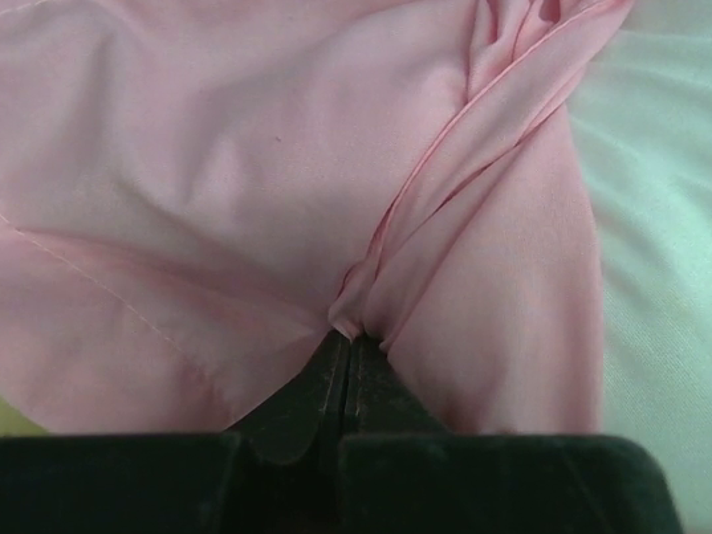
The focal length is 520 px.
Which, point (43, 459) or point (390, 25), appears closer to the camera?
point (43, 459)

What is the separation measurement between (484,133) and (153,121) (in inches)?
2.96

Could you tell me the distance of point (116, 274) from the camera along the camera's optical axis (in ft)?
0.424

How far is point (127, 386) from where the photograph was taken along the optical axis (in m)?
0.124

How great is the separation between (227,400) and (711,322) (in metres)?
0.108

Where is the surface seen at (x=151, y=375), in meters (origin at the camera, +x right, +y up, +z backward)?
(-0.049, -0.026, -0.125)

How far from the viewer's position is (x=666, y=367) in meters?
0.100

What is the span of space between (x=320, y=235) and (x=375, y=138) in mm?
24

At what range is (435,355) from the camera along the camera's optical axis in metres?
0.106

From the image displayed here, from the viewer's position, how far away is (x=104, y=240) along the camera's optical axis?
125mm

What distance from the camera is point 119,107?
12.2cm

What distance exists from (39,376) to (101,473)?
0.343ft

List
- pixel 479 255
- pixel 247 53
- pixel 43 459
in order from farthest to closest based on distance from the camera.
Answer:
pixel 247 53, pixel 479 255, pixel 43 459

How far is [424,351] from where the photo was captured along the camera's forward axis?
107 mm

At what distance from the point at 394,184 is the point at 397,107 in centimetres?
1.7

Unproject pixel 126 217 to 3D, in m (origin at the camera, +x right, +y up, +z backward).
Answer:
(-0.053, 0.011, -0.121)

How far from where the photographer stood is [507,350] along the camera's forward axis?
0.328ft

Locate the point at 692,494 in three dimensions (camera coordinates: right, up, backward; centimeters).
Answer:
(7.0, -4.7, -10.3)

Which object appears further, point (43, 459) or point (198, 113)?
point (198, 113)

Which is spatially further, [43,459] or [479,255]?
[479,255]

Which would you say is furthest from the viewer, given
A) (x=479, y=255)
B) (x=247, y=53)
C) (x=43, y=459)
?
(x=247, y=53)

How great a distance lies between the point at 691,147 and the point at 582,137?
0.022 meters

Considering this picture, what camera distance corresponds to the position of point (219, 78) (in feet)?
0.409
